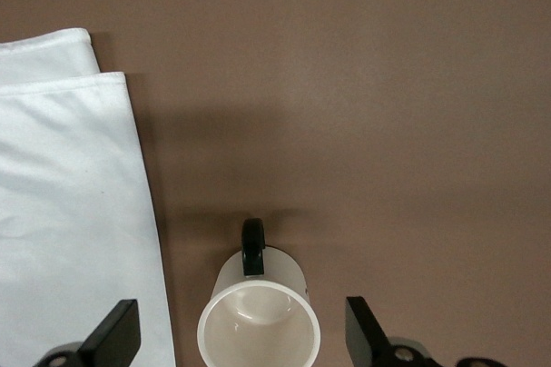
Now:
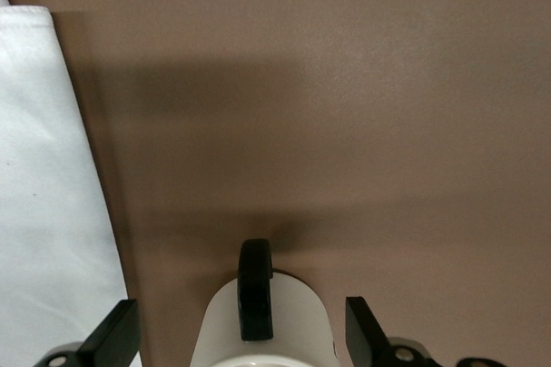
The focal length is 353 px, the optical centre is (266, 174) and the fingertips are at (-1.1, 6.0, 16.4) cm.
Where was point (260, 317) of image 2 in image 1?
[256, 258]
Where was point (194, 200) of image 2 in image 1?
[212, 197]
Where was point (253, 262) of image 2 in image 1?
[251, 229]
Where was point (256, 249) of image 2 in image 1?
[253, 223]
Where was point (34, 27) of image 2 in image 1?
[117, 84]
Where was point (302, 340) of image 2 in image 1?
[284, 278]
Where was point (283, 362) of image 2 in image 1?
[271, 286]
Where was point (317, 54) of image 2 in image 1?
[292, 98]
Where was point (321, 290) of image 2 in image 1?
[300, 260]
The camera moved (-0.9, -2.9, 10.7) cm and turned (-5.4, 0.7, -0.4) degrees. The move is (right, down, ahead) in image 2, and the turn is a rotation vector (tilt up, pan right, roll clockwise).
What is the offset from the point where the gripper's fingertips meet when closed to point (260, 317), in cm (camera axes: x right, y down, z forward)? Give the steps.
Match in image 1: (256, 258)
Lens distortion: small
Without the rotation = (256, 258) rotated by (5.4, -0.7, 0.4) degrees = (251, 223)
Disparity in y = 223 − 317 = -94 px
Pixels from centre = 223 − 174 = 49 px
Depth = (focal length × move down − pixels from centre × move ahead) ÷ disparity = (353 × (-2.9) − 49 × 10.7) ÷ (-94) = (-1023.7 − 524.3) ÷ (-94) = -1548 ÷ (-94) = 16.5 cm
Right of the camera = (x − centre x) × depth ÷ focal length = (260 − 266) × 16.5 ÷ 353 = -0.3 cm
Down from the camera = (y − centre y) × depth ÷ focal length = (317 − 174) × 16.5 ÷ 353 = 6.7 cm
Offset = (right, down, depth) − fingertips = (-0.3, 6.7, 16.5) − (-1.1, 6.0, 16.4) = (0.8, 0.7, 0.1) cm
If I closed now, would that point be between the fingertips? yes
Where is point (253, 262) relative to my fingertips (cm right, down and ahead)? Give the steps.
Match in image 1: (251, 229)
Lens distortion: small
Without the rotation = (251, 229) rotated by (5.4, -0.7, 0.4) degrees = (247, 195)
Disparity in y = 195 − 262 = -67 px
Pixels from centre = 195 − 174 = 21 px
Depth = (focal length × move down − pixels from centre × move ahead) ÷ disparity = (353 × (-2.9) − 21 × 10.7) ÷ (-67) = (-1023.7 − 224.7) ÷ (-67) = -1248.4 ÷ (-67) = 18.6 cm
Right of the camera = (x − centre x) × depth ÷ focal length = (253 − 266) × 18.6 ÷ 353 = -0.7 cm
Down from the camera = (y − centre y) × depth ÷ focal length = (262 − 174) × 18.6 ÷ 353 = 4.6 cm
Offset = (right, down, depth) − fingertips = (-0.7, 4.6, 18.6) − (-1.1, 6.0, 16.4) = (0.4, -1.4, 2.2) cm
If I closed now, would that point be between the fingertips? no
